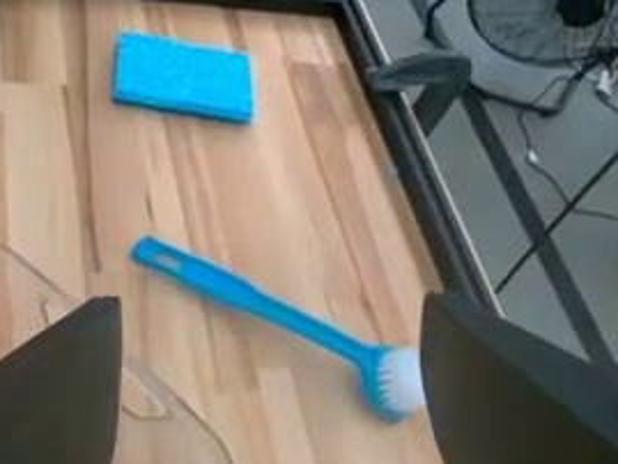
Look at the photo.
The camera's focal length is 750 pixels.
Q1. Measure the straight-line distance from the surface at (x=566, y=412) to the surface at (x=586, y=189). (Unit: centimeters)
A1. 205.4 cm

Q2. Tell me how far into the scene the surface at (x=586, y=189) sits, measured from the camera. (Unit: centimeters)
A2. The surface at (x=586, y=189) sits about 201.1 cm away.

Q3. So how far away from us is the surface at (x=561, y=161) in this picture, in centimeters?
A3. I'd say 212.1 cm.

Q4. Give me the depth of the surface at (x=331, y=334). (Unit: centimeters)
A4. It's about 45.0 cm away.

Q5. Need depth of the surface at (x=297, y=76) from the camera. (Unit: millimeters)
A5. 612 mm from the camera.

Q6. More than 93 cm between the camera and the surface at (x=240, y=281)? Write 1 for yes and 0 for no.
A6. 0

